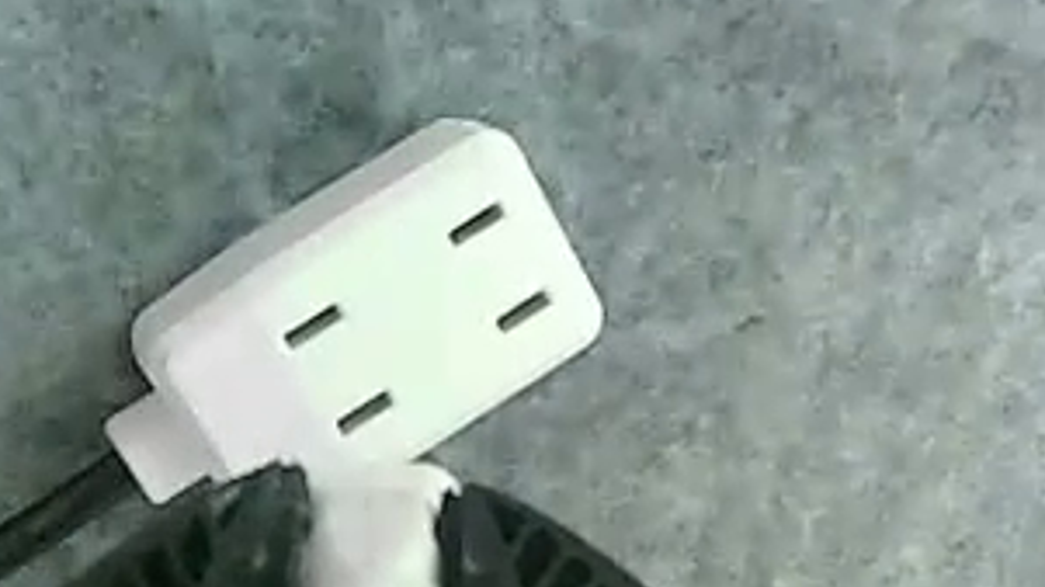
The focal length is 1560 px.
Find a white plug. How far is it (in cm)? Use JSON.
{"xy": [421, 290], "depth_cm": 17.6}
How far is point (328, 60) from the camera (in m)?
0.19
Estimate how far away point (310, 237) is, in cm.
17.3
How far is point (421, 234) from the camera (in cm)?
17.5
